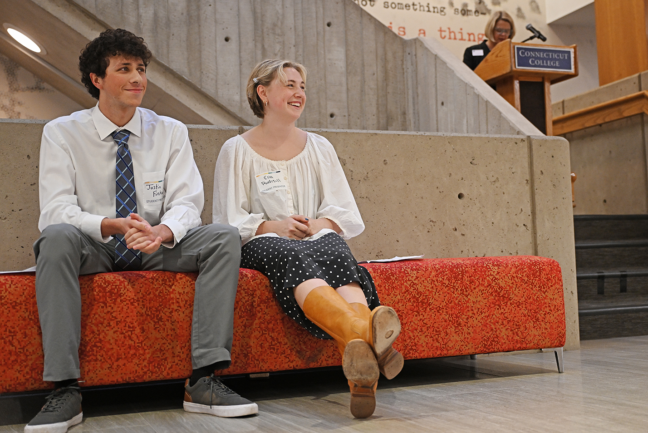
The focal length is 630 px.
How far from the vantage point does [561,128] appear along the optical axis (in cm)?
661

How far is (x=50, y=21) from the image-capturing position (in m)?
4.14

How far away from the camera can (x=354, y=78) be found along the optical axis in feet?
15.8

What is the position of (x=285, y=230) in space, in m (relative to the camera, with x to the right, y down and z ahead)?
(-0.14, 0.05, 2.29)

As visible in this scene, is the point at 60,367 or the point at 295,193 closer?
the point at 60,367

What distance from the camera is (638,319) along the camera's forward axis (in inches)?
147

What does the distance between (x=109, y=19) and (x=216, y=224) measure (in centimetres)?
273

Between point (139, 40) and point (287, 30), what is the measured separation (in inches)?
98.9

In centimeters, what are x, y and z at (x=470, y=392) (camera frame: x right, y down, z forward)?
(48, 58, 207)

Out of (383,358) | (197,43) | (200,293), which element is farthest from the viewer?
(197,43)

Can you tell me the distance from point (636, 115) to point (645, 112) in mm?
213

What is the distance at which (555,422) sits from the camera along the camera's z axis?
5.27ft

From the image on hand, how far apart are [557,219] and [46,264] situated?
2542 millimetres

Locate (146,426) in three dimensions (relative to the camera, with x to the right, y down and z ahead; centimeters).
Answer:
(-49, 58, 172)

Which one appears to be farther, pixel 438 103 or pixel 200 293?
pixel 438 103

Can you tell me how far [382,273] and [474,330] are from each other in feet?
1.43

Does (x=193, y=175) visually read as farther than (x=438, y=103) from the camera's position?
No

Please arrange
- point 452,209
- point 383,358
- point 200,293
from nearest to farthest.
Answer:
point 383,358
point 200,293
point 452,209

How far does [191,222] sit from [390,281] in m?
0.74

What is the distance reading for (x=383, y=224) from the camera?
120 inches

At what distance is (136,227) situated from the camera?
73.9 inches

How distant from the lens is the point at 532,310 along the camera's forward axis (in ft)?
8.06

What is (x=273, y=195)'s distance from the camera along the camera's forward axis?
7.92 ft
